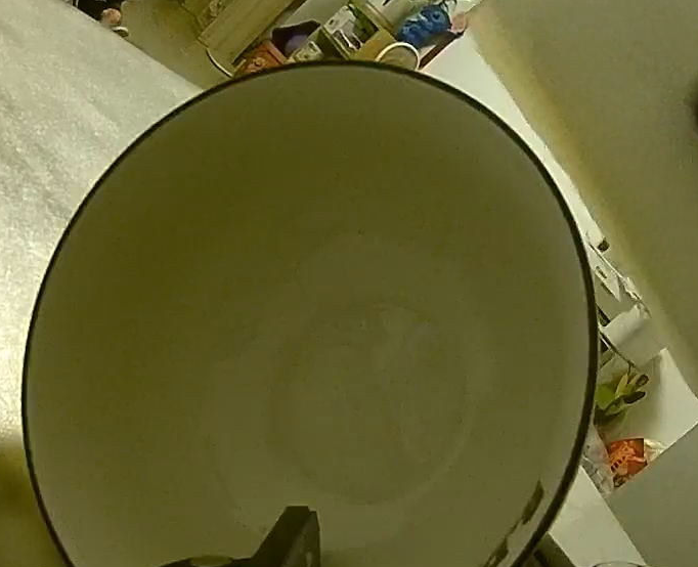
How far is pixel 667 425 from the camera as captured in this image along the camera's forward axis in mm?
2283

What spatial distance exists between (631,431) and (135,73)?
7.489 ft

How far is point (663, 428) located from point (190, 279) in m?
2.410

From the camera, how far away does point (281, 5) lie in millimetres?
4026

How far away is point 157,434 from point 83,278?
0.125 ft

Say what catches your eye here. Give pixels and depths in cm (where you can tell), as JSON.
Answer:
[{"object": "white bowl", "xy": [309, 302], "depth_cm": 17.0}, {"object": "white sponge block", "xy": [637, 138]}]

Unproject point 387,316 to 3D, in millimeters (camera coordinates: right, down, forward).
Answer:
(8, 7, 164)

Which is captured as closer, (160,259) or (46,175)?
(160,259)

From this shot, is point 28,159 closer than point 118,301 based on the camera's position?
No

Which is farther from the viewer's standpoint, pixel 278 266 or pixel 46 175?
pixel 46 175

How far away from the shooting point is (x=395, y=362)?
0.535ft

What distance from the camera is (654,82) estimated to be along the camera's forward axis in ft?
0.511

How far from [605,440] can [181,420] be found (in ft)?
7.990

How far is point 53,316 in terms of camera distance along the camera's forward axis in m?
0.159

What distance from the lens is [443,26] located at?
3476 millimetres

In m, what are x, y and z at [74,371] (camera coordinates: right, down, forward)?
(-0.060, 0.018, 0.159)

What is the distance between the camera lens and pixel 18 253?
0.220 metres

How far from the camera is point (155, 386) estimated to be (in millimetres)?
167
